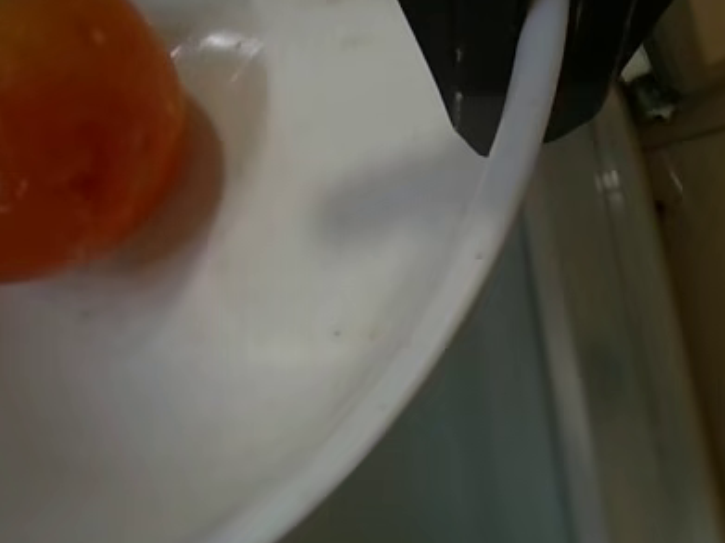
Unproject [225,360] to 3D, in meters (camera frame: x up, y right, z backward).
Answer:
(-0.017, -0.025, -0.142)

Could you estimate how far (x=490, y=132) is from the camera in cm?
8.7

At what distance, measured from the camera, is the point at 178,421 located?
13.9 centimetres

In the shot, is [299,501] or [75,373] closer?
[299,501]

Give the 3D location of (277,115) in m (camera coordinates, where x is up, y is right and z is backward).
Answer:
(0.032, -0.017, -0.151)

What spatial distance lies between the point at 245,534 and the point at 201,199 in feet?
0.29

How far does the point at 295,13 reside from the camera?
0.15 meters

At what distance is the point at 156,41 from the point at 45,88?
0.03m

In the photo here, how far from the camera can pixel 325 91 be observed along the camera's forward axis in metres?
0.14

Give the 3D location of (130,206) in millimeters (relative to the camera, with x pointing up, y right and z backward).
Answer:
(12, -43, -142)

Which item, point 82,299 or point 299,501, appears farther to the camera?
point 82,299

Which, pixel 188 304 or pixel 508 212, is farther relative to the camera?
pixel 188 304

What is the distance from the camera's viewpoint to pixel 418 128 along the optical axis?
0.13 m

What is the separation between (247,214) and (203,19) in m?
0.04

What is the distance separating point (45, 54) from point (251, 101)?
0.04 metres

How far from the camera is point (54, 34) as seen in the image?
12.5cm

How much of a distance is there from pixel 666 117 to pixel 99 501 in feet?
2.23

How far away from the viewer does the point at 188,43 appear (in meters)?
0.16

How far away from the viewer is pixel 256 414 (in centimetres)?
13.2

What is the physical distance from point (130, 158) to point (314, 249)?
1.45 inches

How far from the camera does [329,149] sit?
5.56 inches
